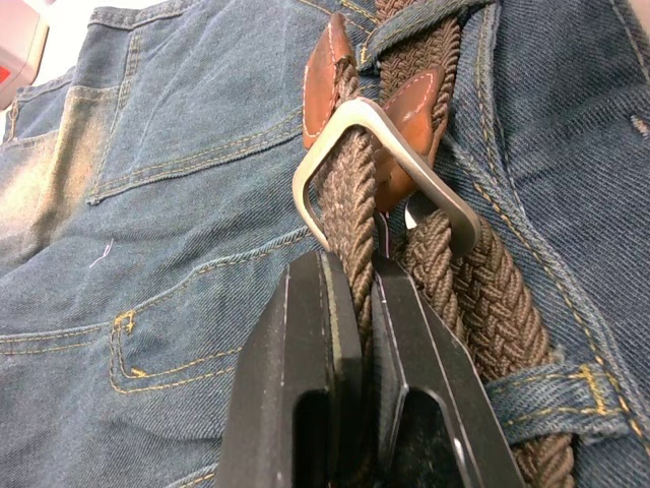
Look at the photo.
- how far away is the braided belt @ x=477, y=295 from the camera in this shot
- Roughly 3.4 in.
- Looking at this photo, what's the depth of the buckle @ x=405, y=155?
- Roughly 3.3 in from the viewpoint.
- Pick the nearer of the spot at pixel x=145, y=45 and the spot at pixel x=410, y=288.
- It looks like the spot at pixel x=410, y=288 is nearer.
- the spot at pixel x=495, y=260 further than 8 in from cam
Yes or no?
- no
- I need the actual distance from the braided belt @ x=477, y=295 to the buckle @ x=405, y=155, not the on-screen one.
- Somewhere around 1.4 in.
